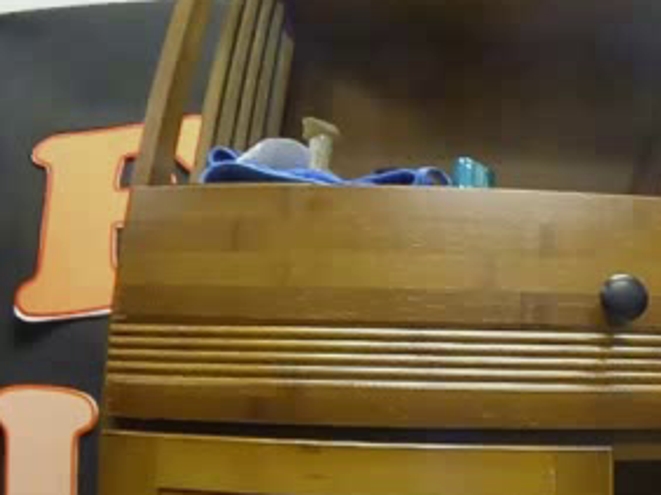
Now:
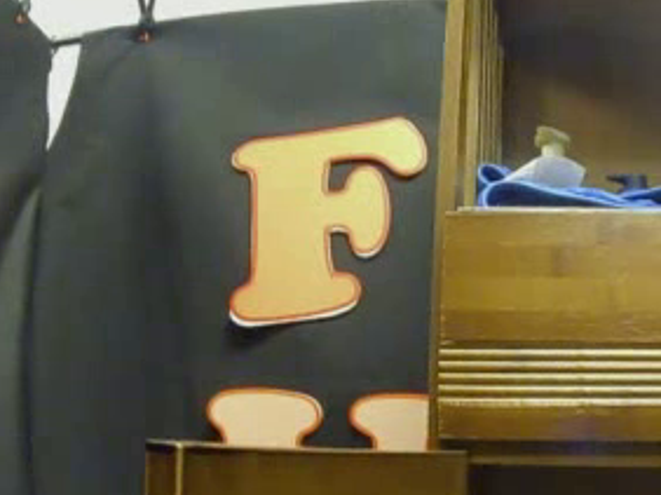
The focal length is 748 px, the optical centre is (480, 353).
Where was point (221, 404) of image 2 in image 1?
[3, 401]
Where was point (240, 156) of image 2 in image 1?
[41, 150]
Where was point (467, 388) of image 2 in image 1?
[134, 365]
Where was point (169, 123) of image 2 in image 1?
out of view
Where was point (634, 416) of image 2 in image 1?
[297, 398]
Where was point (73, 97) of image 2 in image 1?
out of view
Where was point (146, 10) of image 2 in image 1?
out of view
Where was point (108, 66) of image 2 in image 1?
out of view
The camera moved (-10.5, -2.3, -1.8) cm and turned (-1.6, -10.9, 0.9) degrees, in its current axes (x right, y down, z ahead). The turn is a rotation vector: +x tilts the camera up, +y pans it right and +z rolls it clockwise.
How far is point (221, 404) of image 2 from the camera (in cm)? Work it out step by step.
Same point in image 1: (3, 401)
Lens distortion: too large to triangulate
Depth by eye ≈ 94.3 cm
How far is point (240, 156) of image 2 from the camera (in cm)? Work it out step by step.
Same point in image 1: (41, 150)
Lens distortion: too large to triangulate
Depth by eye ≈ 100.7 cm
